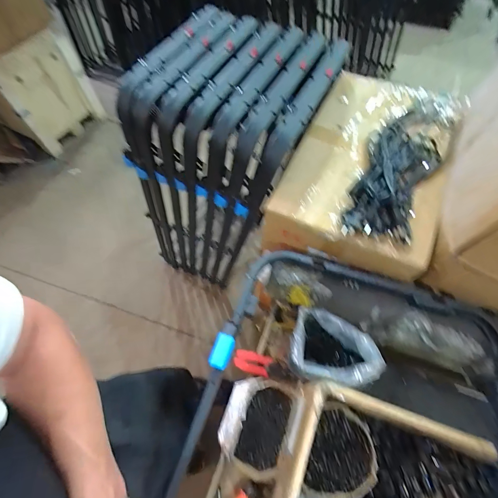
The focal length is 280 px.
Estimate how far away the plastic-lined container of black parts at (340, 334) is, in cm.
62.7
